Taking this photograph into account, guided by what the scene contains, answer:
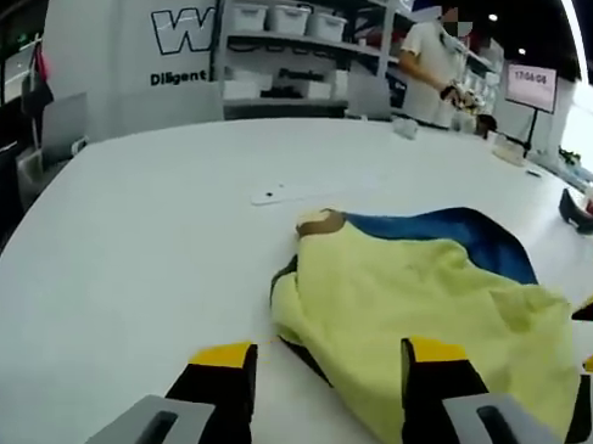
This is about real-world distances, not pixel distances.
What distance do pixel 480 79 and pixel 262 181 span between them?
4.34m

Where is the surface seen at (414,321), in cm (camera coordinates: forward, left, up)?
(19.6, -10.2, -8.7)

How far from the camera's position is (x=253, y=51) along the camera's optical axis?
6.985ft

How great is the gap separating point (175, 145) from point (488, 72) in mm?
5023

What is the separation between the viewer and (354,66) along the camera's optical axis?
8.501ft

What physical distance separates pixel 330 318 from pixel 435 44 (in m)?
1.64

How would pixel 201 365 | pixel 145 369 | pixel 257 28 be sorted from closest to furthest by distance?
pixel 201 365 < pixel 145 369 < pixel 257 28

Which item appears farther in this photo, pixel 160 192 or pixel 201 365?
pixel 160 192

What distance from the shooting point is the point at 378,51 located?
1.97 m

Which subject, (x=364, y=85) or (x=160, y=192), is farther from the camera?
(x=364, y=85)

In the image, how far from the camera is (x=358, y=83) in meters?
1.91

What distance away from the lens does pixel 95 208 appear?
0.32m

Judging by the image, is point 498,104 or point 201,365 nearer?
point 201,365

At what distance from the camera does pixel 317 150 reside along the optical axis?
1.963ft

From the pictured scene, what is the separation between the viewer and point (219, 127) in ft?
2.52

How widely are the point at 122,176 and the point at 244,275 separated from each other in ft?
1.22

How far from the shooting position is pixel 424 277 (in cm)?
24.0

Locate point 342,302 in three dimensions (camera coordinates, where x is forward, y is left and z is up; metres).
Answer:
(0.202, -0.037, -0.066)

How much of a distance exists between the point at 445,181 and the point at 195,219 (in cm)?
51.2

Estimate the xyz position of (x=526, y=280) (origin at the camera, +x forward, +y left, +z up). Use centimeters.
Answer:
(23.3, -30.2, -7.6)

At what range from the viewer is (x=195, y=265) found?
244 millimetres

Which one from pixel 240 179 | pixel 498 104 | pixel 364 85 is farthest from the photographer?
pixel 498 104

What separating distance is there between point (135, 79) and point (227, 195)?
230.8 cm
